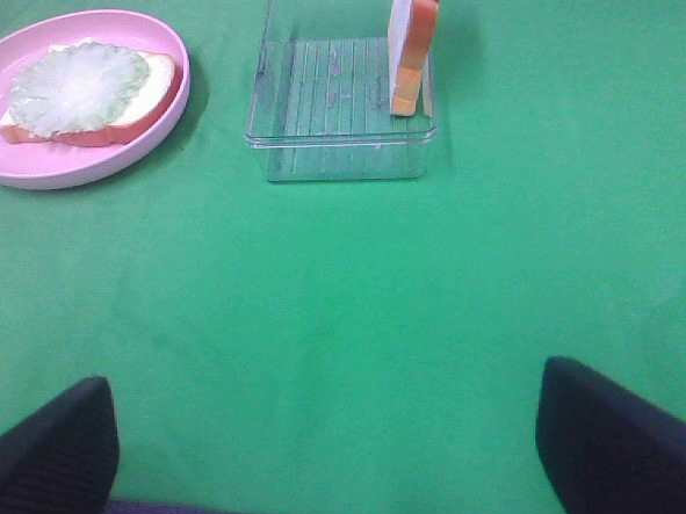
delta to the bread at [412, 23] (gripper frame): Right 71 millimeters, up 80 millimeters, forward 319 millimeters.
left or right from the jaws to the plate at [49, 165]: Left.
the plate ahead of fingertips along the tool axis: 357 millimeters.
